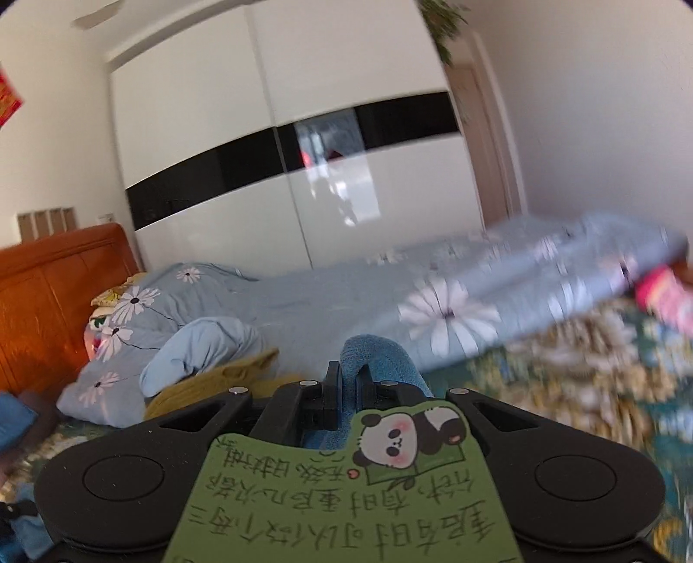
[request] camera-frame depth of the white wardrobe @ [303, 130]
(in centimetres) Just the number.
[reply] 160.8
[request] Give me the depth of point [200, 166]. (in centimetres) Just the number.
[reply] 163.1
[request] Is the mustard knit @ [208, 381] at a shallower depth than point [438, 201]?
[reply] yes
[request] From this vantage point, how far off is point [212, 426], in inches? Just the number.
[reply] 2.5
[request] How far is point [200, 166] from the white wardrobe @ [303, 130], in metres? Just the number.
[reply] 0.632
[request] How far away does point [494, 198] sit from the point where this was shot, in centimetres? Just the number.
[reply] 310.2
